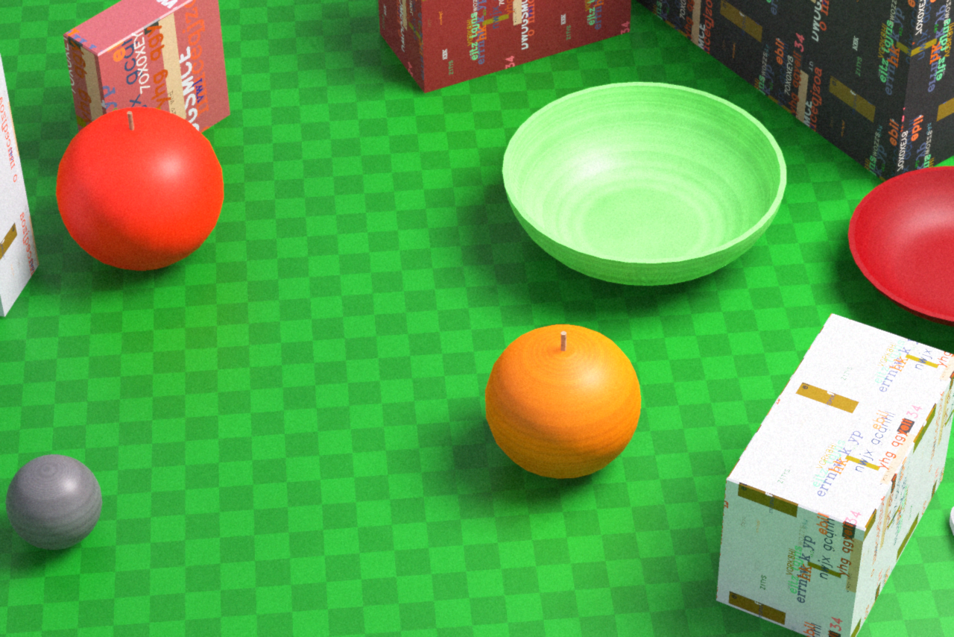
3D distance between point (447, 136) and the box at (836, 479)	38 cm
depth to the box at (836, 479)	102 cm
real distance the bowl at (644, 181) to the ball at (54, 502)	38 cm
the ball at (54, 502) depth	107 cm
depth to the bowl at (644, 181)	128 cm
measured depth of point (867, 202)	123 cm
